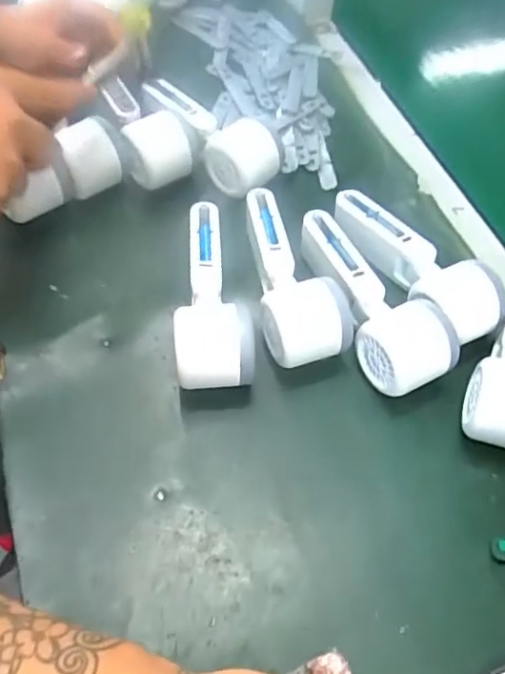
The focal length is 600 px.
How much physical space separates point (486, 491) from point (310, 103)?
434mm

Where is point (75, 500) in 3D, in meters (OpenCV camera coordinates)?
(-0.117, 0.109, 0.398)

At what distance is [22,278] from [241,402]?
0.211 metres

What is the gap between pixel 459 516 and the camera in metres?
0.402

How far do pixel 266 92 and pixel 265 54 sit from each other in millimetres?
65

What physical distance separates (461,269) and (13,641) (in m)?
0.386

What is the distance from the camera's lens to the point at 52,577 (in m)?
0.365

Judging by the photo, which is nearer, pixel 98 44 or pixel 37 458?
pixel 37 458

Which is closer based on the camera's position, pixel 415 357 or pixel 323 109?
pixel 415 357

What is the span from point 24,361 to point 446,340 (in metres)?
0.306

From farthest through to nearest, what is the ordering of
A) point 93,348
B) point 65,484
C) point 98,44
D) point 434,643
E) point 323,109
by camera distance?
point 323,109 → point 98,44 → point 93,348 → point 65,484 → point 434,643

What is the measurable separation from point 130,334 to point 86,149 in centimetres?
18.3

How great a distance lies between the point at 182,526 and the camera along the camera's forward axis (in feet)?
1.274

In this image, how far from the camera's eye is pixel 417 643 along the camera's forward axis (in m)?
0.349

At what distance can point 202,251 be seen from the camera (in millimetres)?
477

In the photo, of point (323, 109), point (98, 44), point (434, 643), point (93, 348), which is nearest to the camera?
point (434, 643)

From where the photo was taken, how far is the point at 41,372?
0.441 metres

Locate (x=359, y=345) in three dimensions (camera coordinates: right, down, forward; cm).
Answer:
(7.8, 0.6, 44.0)

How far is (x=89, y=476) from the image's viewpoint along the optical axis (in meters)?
0.408

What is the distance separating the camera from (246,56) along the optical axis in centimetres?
70.5

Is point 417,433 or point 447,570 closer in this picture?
point 447,570

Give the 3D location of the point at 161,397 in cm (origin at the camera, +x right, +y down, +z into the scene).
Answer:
(-6.6, 4.4, 43.9)

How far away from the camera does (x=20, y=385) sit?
1.424 feet
